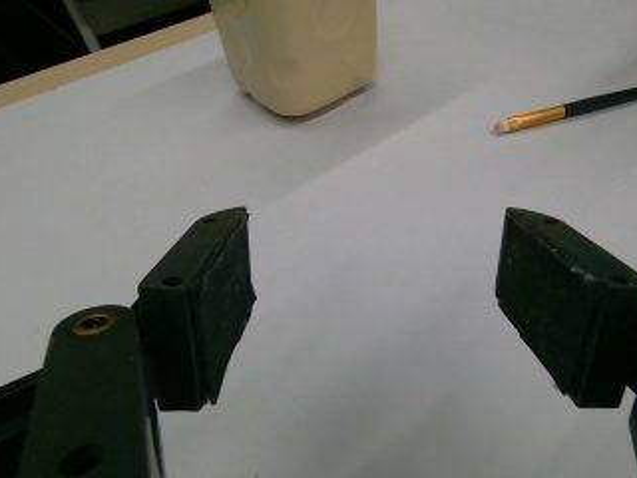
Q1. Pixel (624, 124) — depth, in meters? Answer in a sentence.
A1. Relative to the camera, pixel (624, 124) sits at a depth of 0.237 m.

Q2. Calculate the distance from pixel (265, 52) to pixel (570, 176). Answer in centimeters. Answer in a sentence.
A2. The Euclidean distance from pixel (265, 52) to pixel (570, 176) measures 17.7 cm.

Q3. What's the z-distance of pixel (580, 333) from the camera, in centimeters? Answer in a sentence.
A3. The range from the camera to pixel (580, 333) is 7.4 cm.

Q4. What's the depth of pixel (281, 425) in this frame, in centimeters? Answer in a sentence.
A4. The distance between the lens and pixel (281, 425) is 15.2 cm.

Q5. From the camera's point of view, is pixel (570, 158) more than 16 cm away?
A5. Yes

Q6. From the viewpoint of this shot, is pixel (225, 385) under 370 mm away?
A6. Yes

